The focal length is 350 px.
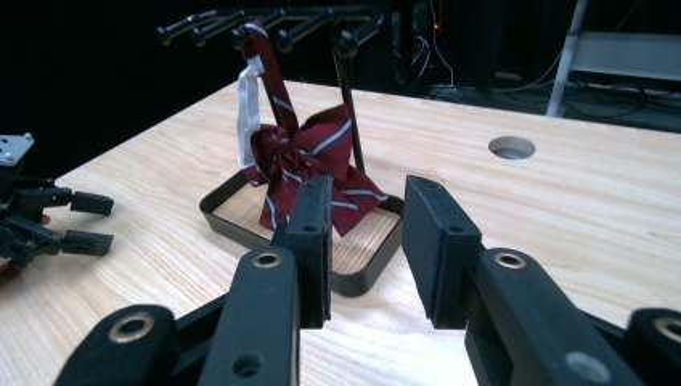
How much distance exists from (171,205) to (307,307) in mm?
391

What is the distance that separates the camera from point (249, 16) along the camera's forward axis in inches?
11.05

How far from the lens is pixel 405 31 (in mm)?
1732

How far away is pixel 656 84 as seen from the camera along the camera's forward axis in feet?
5.170

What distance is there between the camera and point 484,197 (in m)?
0.345

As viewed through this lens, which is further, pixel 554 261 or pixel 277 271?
pixel 554 261

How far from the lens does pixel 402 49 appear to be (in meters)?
1.760

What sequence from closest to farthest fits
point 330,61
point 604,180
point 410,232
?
point 410,232 < point 604,180 < point 330,61

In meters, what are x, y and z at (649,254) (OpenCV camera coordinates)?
(0.239, 0.048, 0.267)

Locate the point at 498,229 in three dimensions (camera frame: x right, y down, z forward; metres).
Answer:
(0.142, 0.033, 0.311)

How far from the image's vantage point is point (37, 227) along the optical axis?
325 mm

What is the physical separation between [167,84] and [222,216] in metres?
0.866

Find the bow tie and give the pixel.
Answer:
(309, 156)

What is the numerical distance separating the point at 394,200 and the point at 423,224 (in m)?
0.237

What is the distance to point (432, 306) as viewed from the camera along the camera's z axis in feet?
0.267

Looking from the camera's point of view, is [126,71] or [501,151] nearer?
[501,151]

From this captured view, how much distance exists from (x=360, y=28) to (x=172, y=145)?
0.441m

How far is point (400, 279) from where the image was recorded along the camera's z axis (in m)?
0.285
